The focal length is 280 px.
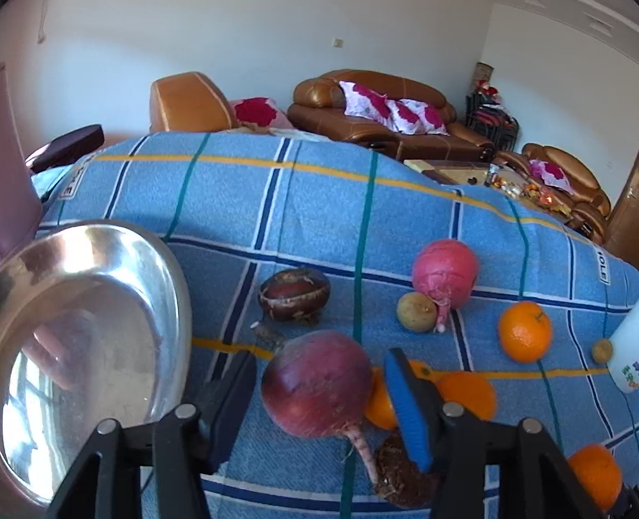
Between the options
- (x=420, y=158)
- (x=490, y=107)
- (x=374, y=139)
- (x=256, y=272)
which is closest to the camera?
(x=256, y=272)

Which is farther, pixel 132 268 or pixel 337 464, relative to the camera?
pixel 132 268

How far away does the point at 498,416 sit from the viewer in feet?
0.43

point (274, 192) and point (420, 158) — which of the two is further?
point (420, 158)

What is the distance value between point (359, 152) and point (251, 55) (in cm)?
231.7

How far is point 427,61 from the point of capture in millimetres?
2599

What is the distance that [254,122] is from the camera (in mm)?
1576

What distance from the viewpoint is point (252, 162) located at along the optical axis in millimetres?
228

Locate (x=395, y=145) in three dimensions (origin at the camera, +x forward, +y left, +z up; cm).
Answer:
(194.4, -56.2, 86.4)

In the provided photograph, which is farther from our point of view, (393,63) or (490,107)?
(490,107)

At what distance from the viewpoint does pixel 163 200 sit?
0.22 metres

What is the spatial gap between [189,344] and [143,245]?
89 millimetres

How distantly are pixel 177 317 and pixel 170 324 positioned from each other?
13mm

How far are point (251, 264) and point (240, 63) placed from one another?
2356mm

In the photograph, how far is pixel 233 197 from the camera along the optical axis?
0.723ft

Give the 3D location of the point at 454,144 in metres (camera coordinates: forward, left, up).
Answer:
(2.359, -1.295, 1.138)

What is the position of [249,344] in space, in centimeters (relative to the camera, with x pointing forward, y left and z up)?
(15.7, 4.1, -4.9)

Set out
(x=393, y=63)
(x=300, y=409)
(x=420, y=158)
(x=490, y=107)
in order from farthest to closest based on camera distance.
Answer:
(x=490, y=107), (x=393, y=63), (x=420, y=158), (x=300, y=409)

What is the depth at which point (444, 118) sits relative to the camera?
2.76 metres

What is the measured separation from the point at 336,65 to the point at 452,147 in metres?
1.33

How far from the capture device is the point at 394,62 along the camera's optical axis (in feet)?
8.04

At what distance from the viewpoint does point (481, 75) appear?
3008mm

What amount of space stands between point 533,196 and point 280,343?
191.6 cm
